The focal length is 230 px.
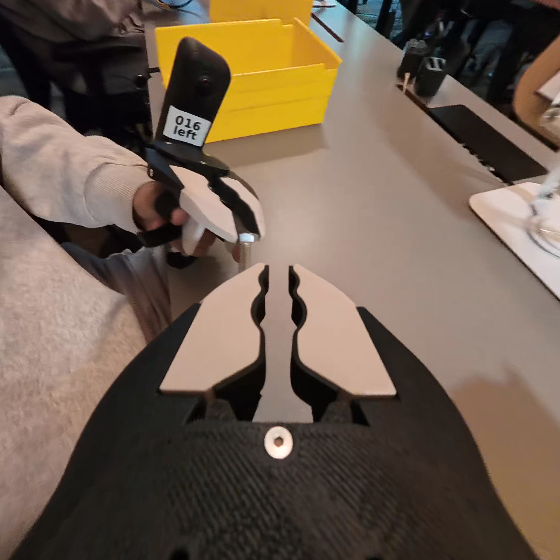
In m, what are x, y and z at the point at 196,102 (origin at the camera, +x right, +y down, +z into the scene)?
(-0.077, -0.164, 0.217)

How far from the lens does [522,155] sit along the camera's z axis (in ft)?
1.518

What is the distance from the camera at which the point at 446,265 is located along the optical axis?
13.00 inches

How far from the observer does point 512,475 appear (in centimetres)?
21.7

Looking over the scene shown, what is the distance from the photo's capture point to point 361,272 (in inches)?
12.57

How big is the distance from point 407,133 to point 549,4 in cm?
151.1

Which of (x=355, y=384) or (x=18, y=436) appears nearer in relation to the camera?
(x=355, y=384)

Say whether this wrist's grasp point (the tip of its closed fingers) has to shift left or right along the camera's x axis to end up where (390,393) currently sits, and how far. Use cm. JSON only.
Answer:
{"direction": "right", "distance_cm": 3.1}

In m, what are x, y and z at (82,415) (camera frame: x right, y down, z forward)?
(-0.175, 0.120, 0.208)

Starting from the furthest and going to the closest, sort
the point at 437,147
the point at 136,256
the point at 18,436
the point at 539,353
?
the point at 437,147 > the point at 136,256 > the point at 539,353 > the point at 18,436

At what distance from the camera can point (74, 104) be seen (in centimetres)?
86.3

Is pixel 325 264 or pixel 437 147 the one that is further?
pixel 437 147

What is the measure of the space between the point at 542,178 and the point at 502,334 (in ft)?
1.181

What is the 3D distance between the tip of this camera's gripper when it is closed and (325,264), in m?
0.189

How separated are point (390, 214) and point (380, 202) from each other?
2.7 centimetres

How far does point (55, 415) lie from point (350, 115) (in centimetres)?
66.1

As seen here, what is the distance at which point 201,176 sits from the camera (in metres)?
0.206

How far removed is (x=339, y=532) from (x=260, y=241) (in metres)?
0.316

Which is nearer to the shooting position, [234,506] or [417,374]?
[234,506]

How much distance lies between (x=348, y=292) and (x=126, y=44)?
960 mm

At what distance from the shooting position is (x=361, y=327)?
0.086 m

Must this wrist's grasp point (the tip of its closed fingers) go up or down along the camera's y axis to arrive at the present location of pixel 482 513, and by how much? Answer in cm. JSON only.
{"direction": "down", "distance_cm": 5.1}

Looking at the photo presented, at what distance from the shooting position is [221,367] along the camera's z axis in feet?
0.232

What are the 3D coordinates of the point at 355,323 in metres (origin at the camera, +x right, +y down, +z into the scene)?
(0.028, 0.016, 0.088)

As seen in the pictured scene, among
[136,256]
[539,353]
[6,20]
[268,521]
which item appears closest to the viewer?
[268,521]

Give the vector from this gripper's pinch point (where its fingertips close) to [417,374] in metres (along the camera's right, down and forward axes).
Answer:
(0.041, 0.035, -0.076)

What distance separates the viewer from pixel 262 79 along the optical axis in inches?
14.70
